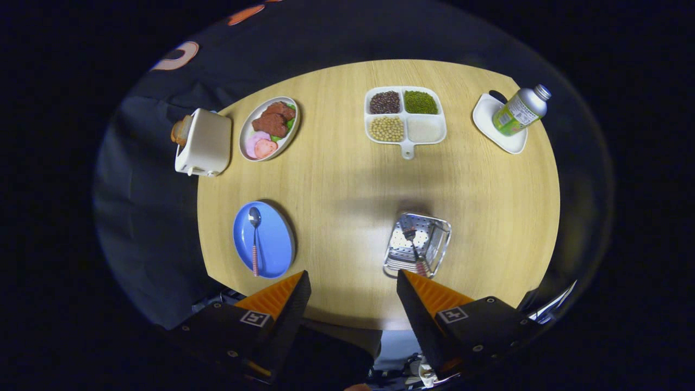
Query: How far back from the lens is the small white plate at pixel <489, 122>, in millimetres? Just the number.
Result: 249
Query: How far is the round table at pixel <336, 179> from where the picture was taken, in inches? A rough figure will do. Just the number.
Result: 14
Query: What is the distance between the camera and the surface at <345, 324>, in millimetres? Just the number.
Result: 321
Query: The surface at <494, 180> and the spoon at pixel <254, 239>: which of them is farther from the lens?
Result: spoon at pixel <254, 239>
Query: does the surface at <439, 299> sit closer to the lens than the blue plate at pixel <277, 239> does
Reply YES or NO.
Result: YES
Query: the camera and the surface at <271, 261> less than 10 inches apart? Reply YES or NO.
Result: NO
